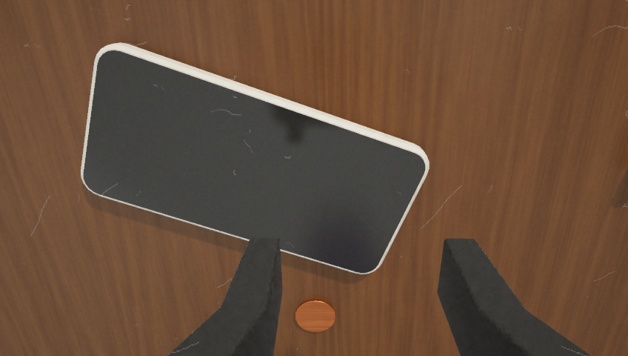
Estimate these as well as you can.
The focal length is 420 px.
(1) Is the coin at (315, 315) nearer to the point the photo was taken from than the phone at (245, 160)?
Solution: No
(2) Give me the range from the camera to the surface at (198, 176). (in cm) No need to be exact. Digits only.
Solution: 18
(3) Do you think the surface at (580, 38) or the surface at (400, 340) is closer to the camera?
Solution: surface at (580, 38)
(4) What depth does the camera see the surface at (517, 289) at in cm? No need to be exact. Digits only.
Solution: 21
